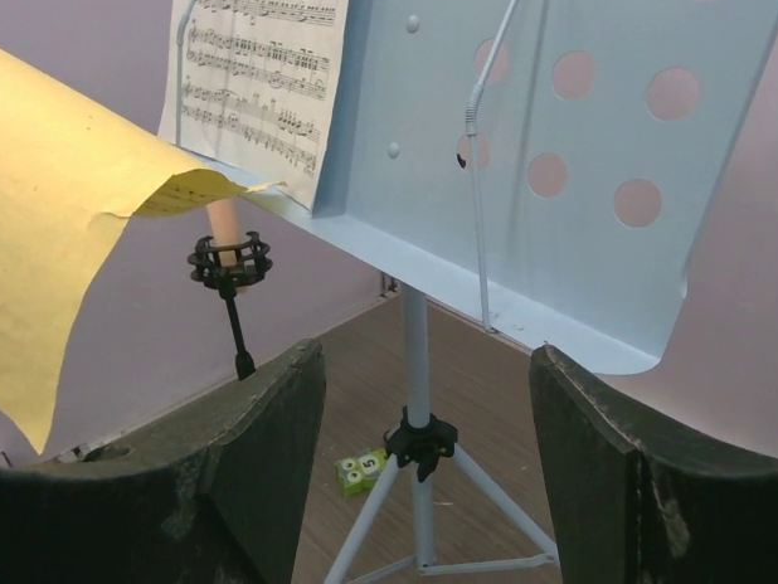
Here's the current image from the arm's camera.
Question: How far to the left or right of where the gripper is pointing is the pale-blue music rack seen at x=539, y=145? No need to be exact. Use a full sentence.
Answer: Taken left-right from the claw, the pale-blue music rack seen at x=539, y=145 is located 5 cm right.

Question: What's the along-axis gap between the gripper tips and the pale-blue music rack seen at x=539, y=145? No need to be exact. Use a full sentence.
Answer: The forward distance from the fingertips along the gripper's pointing direction to the pale-blue music rack seen at x=539, y=145 is 12 cm.

